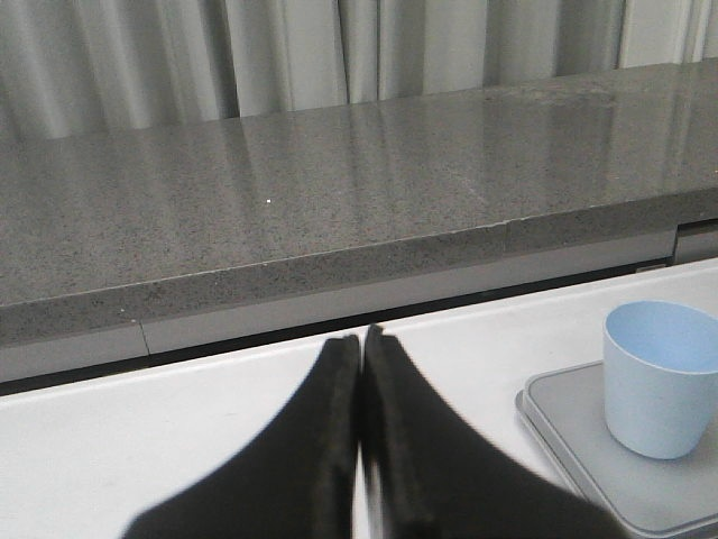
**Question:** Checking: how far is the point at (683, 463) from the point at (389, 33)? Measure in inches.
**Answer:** 36.0 in.

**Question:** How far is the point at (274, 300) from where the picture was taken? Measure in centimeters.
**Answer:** 54.9 cm.

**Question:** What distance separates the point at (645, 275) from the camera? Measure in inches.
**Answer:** 24.7 in.

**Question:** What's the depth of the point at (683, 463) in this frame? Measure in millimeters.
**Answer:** 356 mm.

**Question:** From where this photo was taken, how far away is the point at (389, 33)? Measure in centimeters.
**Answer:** 107.2 cm.

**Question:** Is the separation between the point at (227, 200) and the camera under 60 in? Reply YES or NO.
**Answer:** YES.

